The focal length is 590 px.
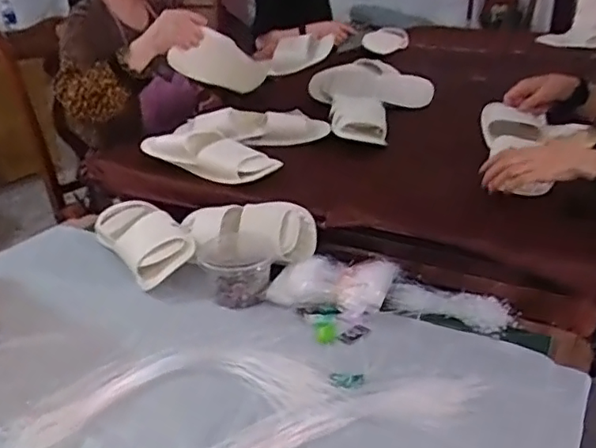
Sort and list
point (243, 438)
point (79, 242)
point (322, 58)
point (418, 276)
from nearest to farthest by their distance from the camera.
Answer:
point (243, 438) → point (418, 276) → point (79, 242) → point (322, 58)

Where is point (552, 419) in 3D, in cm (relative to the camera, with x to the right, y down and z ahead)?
(29.1, 22.2, 65.7)

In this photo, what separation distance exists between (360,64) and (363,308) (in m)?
0.875

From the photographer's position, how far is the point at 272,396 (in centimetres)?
69.2

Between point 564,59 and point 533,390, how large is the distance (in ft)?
5.554

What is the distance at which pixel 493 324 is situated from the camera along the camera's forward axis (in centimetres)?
82.0

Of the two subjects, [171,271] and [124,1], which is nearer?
[171,271]

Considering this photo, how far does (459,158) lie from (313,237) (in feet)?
1.389

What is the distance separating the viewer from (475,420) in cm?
65.7

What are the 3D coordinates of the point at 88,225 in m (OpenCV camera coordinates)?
(-0.407, 0.005, 1.155)

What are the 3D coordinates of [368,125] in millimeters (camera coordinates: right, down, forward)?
(149, -205, 1252)

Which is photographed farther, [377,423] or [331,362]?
[331,362]

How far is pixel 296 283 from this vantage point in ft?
2.887

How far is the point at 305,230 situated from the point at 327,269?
9.3cm

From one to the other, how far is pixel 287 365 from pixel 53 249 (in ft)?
1.717

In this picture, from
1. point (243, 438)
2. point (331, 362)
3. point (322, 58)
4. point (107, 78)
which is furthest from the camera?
point (322, 58)

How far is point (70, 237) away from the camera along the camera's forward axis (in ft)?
3.529

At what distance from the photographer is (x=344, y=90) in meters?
1.532

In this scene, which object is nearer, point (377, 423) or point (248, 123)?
point (377, 423)

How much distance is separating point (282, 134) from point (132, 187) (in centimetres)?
33.4

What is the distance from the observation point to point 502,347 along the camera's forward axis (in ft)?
2.540

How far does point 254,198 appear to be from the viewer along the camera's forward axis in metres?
1.041

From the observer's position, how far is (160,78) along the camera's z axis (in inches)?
60.96
